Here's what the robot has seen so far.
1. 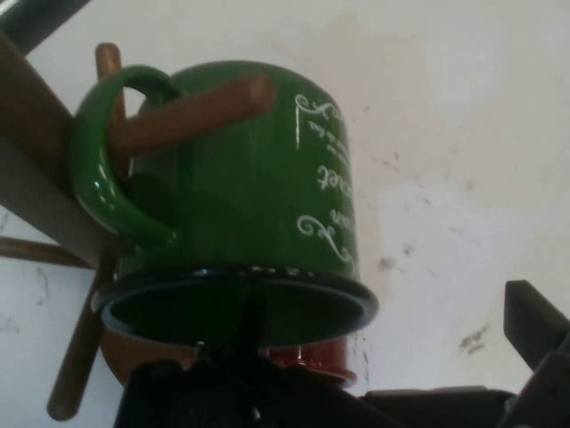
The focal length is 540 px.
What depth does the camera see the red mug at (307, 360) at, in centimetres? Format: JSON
{"result_cm": 25.9}
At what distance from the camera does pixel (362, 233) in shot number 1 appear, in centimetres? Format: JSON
{"result_cm": 41.1}
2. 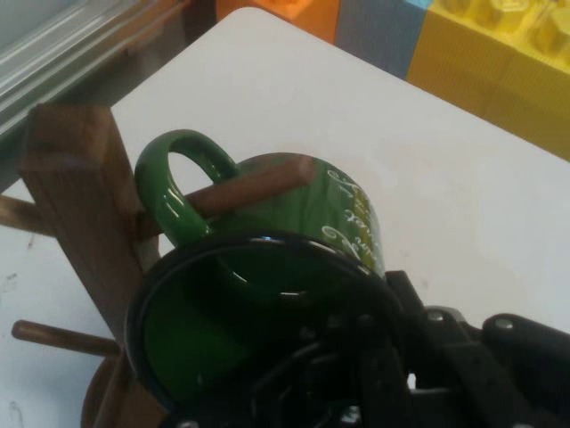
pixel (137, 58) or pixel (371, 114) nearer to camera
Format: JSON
{"result": "pixel (371, 114)"}
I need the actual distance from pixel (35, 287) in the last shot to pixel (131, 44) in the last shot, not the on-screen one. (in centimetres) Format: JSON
{"result_cm": 49.0}
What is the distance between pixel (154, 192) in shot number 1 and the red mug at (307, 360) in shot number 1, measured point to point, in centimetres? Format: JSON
{"result_cm": 14.9}
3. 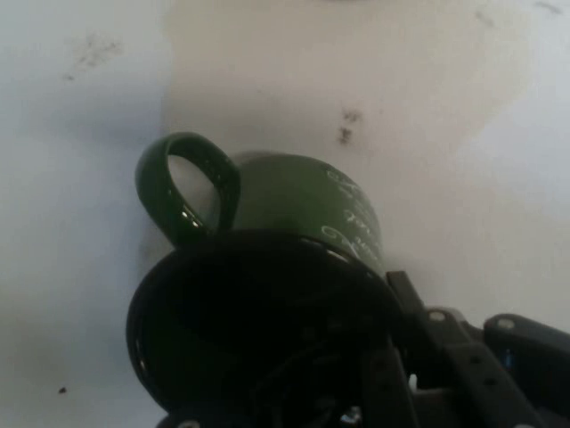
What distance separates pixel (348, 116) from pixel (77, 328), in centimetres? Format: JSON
{"result_cm": 16.7}
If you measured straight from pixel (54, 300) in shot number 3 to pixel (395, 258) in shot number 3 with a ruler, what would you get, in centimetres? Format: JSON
{"result_cm": 16.6}
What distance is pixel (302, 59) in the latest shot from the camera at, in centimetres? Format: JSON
{"result_cm": 22.9}
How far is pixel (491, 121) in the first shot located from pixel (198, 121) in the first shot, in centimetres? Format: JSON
{"result_cm": 37.3}
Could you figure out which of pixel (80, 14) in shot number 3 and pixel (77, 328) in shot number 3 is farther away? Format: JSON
{"result": "pixel (77, 328) in shot number 3"}
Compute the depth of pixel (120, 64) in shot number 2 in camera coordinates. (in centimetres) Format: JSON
{"result_cm": 83.1}
